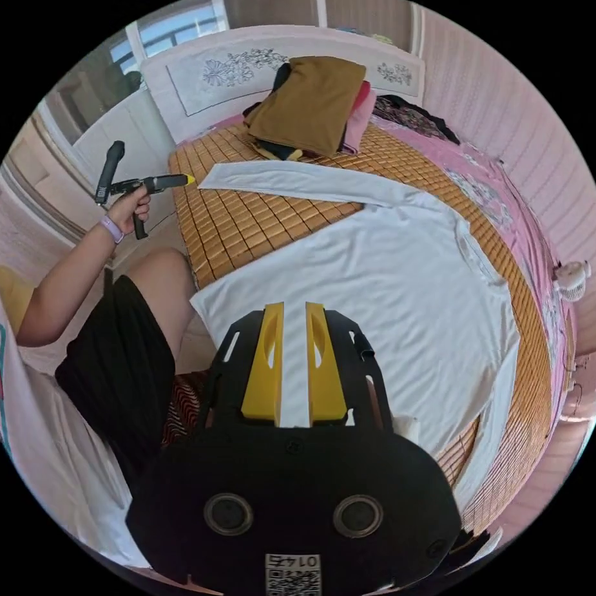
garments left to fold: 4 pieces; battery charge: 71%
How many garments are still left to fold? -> 4 pieces
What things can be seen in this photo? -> A white long-sleeved top, a pile of folded clothes, a tiled mat on a bed, a headboard, and a person holding a black gripper with a yellow tip.
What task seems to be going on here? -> Someone seems to be folding clothes on a bed using hand-held grippers.
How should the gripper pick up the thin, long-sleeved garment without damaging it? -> Pinch an edge gently, without yanking.
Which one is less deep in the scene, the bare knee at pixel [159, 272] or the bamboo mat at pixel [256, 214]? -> The bare knee
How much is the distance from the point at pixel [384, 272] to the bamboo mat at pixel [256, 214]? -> Roughly 28.3 cm
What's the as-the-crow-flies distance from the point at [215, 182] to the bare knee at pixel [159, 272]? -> Roughly 29.8 cm
